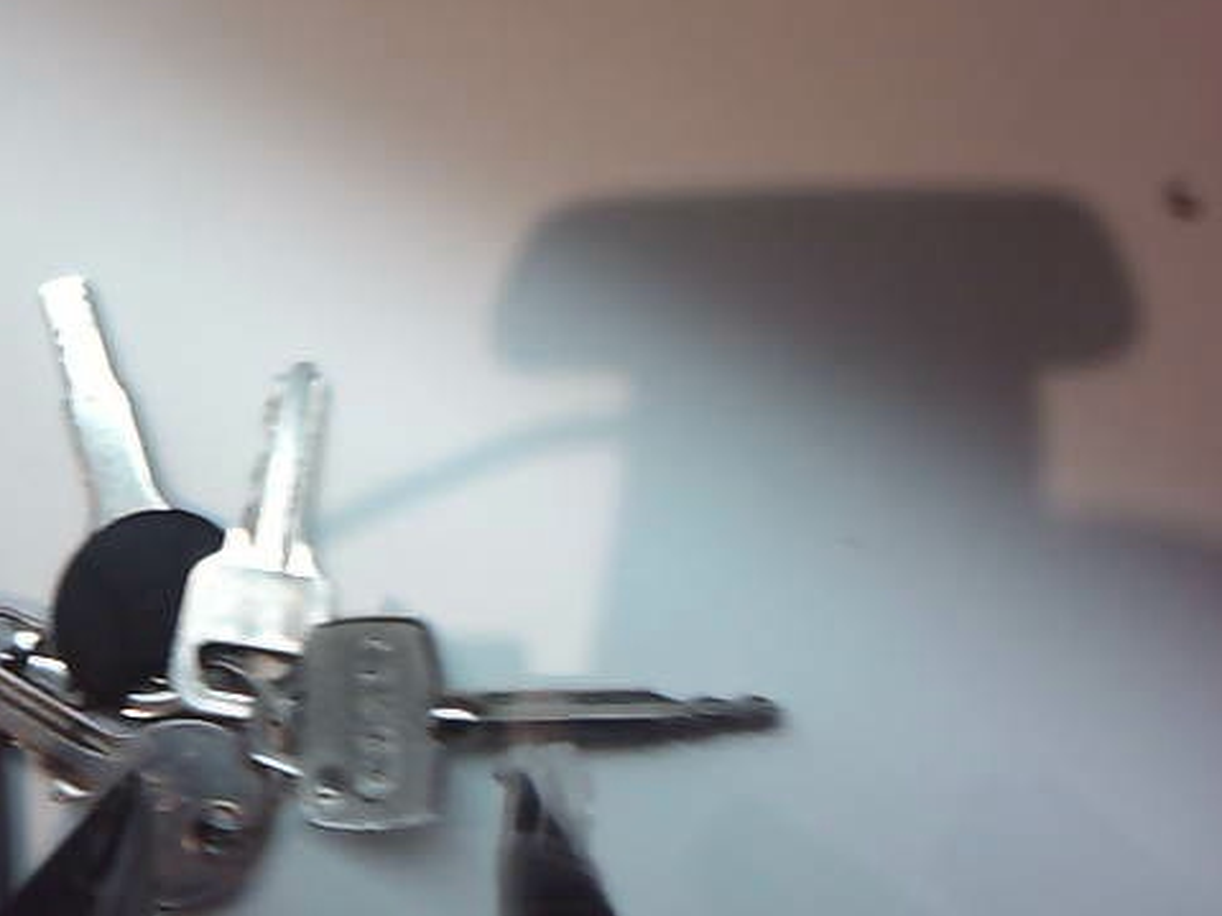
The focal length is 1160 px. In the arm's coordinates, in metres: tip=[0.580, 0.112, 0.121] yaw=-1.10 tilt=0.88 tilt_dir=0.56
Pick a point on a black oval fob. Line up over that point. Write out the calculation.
Black oval fob: pixel (116, 600)
Going straight down, the gripper lands at: (428, 768)
Offset right in the picture ≈ -0.044 m
Offset up in the picture ≈ 0.021 m
Picture right, in the arm's axes = (cos(yaw), sin(yaw)) = (cos(-1.10), sin(-1.10)) = (0.454, -0.891)
Picture up, in the arm's axes = (-sin(yaw), cos(yaw)) = (0.891, 0.454)
Move = offset right × picture right + offset up × picture up = -0.044 × (0.454, -0.891) + 0.021 × (0.891, 0.454) = (-0.001, 0.049) m
Goal = tip + move = (0.580, 0.112) + (-0.001, 0.049) = (0.579, 0.161) m
Distance to move = √((-0.001)² + 0.049²) = 0.049 m
Lined up already (within 0.02 m)? 0.049 ≥ 0.02, so no
